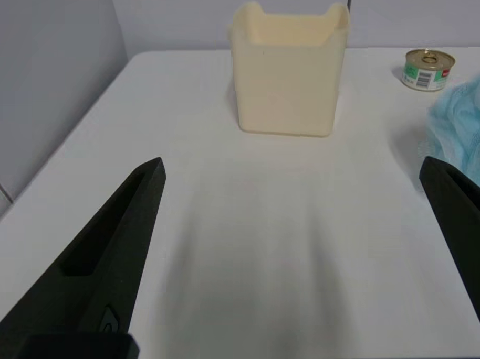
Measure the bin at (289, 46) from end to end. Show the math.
Real size: about 13.7 cm
Edges: (287, 133), (289, 15)
Apparent size = sqrt((289 - 287)^2 + (133 - 15)^2) = 118 px
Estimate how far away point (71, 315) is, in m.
0.064
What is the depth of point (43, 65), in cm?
38.2
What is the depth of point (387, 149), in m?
0.372
